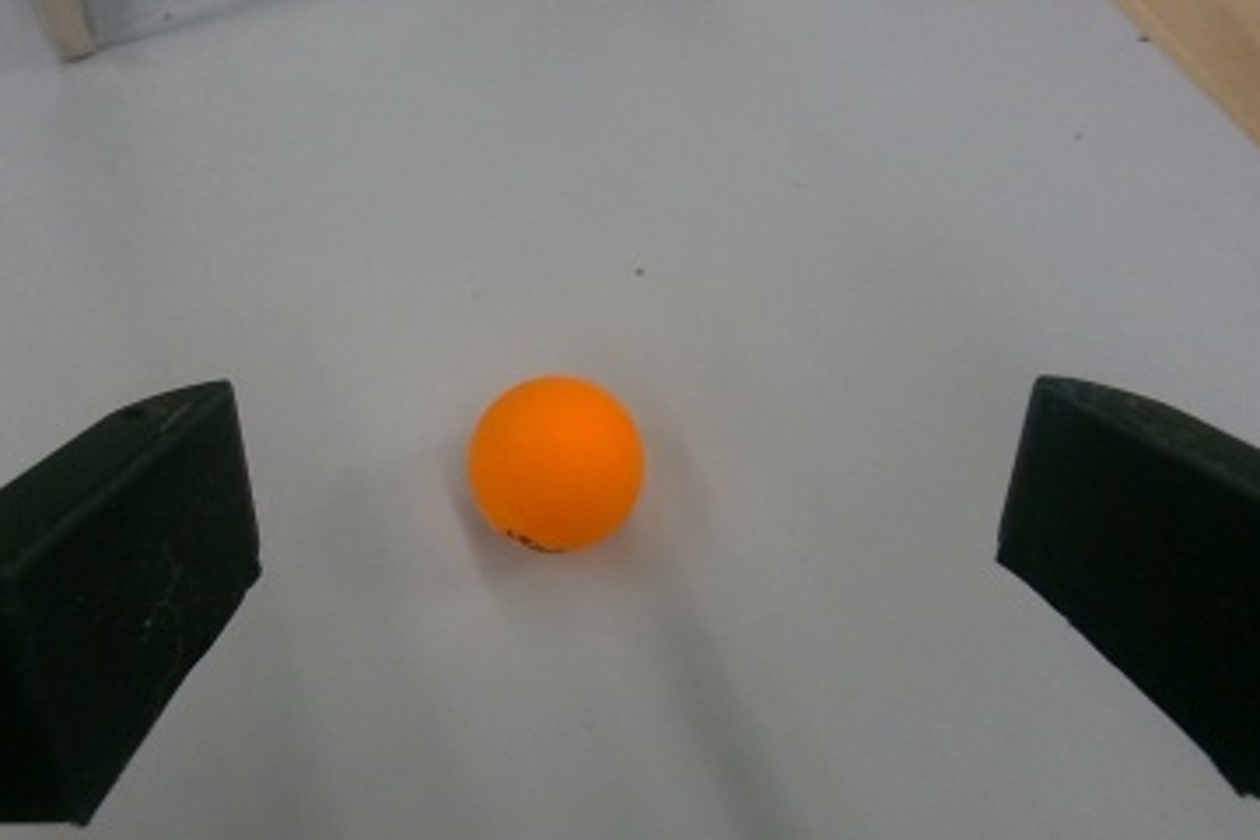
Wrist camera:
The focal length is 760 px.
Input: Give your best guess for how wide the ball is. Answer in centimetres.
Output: 3.9 cm.
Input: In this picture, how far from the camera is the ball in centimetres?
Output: 15.7 cm.
